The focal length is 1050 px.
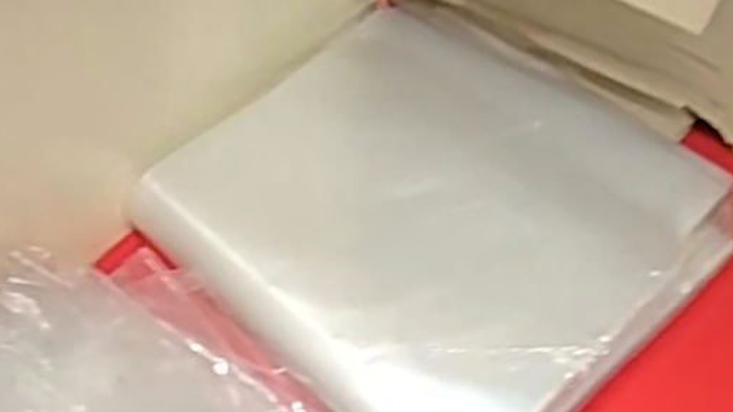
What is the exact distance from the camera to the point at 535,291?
1.641ft

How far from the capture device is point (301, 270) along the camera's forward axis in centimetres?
51.3

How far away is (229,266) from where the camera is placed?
51.3 cm

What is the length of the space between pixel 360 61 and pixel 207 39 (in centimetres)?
9.8

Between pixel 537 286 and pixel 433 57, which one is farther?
pixel 433 57

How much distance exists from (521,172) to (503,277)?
7.0 centimetres

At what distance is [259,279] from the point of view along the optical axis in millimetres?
509

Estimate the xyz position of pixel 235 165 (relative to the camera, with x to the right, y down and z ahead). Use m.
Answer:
(-0.068, -0.021, 0.555)

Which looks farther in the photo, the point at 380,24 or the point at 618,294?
the point at 380,24

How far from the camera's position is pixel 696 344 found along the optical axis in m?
0.502

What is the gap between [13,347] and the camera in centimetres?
44.4

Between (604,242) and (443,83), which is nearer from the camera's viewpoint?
(604,242)

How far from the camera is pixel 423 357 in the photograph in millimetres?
475

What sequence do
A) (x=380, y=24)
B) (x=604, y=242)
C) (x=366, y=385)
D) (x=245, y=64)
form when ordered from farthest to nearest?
(x=380, y=24) > (x=245, y=64) > (x=604, y=242) > (x=366, y=385)

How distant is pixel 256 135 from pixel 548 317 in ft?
0.617

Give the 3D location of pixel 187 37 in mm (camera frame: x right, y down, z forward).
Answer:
(-89, -84, 536)

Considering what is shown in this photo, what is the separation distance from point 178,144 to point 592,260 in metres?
0.224

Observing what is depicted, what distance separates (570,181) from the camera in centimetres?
54.6

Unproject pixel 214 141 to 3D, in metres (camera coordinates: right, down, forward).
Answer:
(-0.080, -0.034, 0.565)

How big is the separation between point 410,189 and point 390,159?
22mm

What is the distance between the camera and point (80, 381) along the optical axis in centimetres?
41.9

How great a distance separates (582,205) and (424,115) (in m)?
0.101

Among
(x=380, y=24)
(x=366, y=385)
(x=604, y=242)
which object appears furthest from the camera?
(x=380, y=24)
